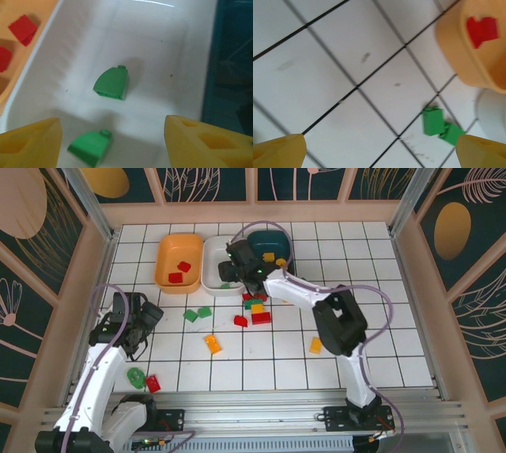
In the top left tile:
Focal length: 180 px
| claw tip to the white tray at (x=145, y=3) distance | 20 cm |
